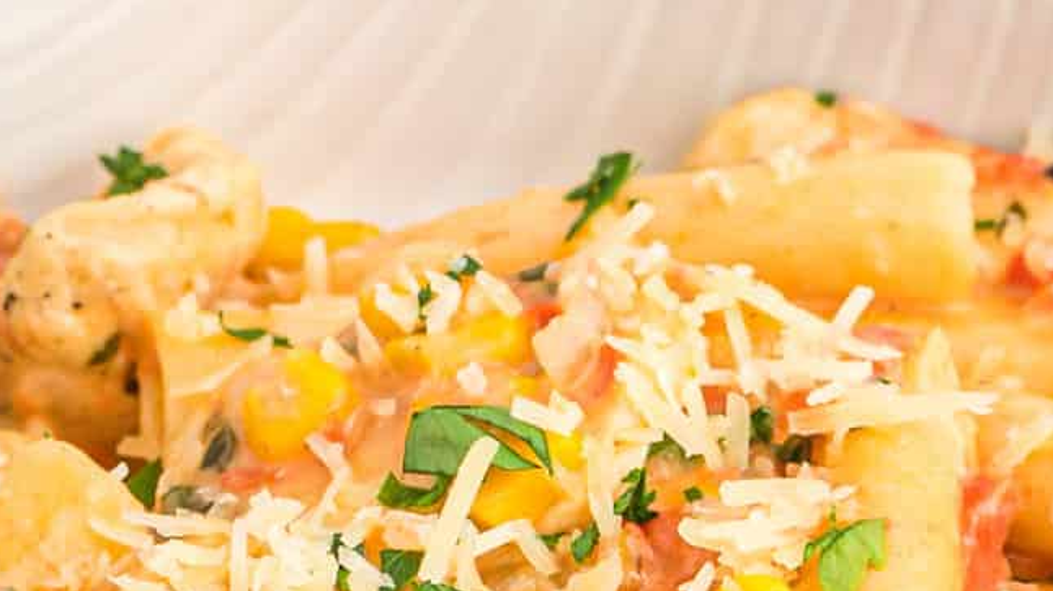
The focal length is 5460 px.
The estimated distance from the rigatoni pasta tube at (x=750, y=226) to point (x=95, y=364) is 60 mm.
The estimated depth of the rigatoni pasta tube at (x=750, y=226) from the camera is 494 mm.
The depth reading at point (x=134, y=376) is 494 mm.
